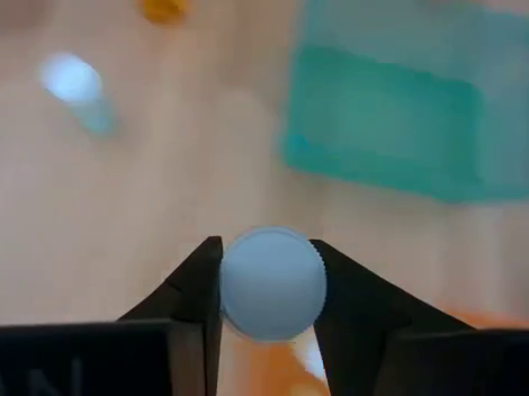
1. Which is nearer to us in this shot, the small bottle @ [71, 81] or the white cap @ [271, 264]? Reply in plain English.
The white cap is nearer the lens.
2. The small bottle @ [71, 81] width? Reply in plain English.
Maybe 1.0 inches.
